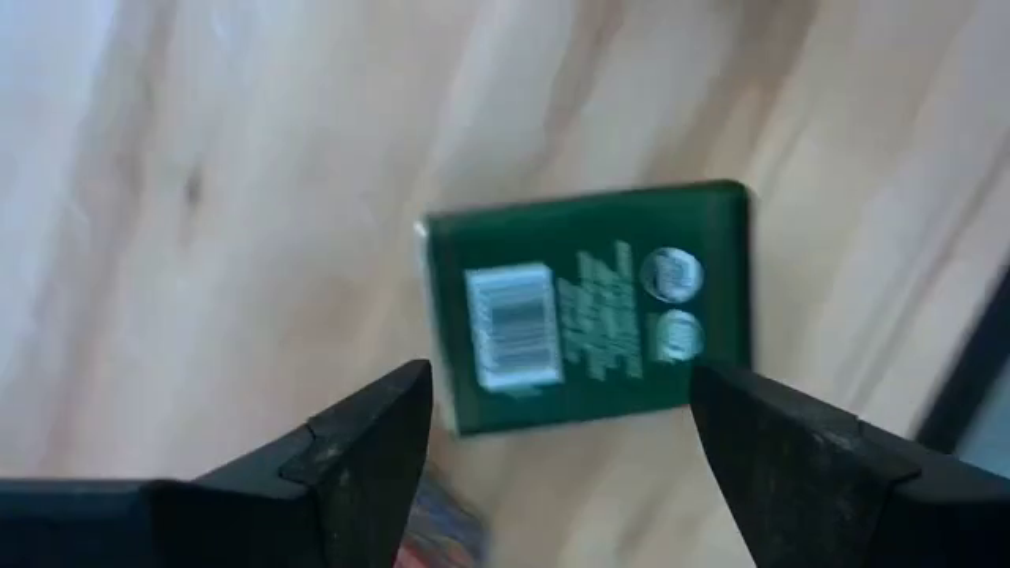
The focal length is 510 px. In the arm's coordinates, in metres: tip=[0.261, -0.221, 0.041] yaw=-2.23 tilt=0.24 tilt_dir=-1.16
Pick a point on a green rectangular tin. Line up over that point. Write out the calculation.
Green rectangular tin: at (587, 303)
Spot straight below the gripper: (541, 355)
Offset right in the picture ≈ 0.011 m
Offset up in the picture ≈ 0.014 m
Picture right, in the arm's axes = (cos(yaw), sin(yaw)) = (cos(-2.23), sin(-2.23)) = (-0.612, -0.790)
Picture up, in the arm's axes = (-sin(yaw), cos(yaw)) = (0.790, -0.612)
Move = offset right × picture right + offset up × picture up = 0.011 × (-0.612, -0.790) + 0.014 × (0.790, -0.612) = (0.004, -0.017) m
Goal = tip + move = (0.261, -0.221) + (0.004, -0.017) = (0.265, -0.238) m
Distance to move = √(0.004² + (-0.017)²) = 0.017 m
Already lined up (within 0.02 m)? 0.017 < 0.02, so yes
